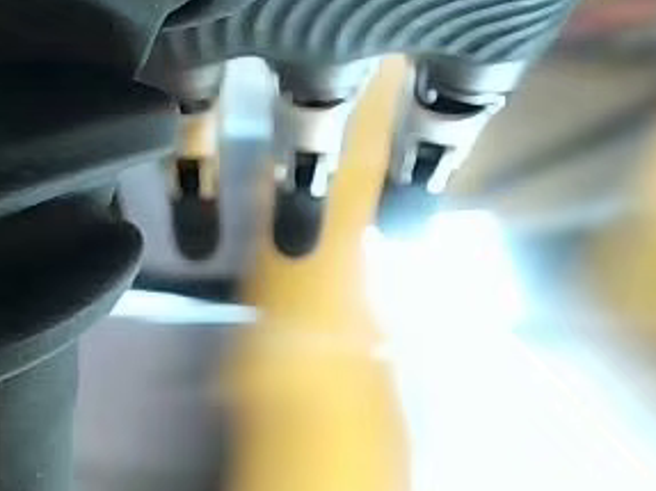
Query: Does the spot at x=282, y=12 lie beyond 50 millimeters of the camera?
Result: yep
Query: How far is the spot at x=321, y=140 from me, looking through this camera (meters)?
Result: 0.172 meters
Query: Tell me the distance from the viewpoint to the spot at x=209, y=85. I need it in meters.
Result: 0.131 meters
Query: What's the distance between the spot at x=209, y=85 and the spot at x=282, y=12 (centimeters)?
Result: 3.8 centimeters
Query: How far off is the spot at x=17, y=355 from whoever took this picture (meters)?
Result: 0.058 meters
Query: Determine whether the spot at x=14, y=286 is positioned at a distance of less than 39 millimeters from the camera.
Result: nope
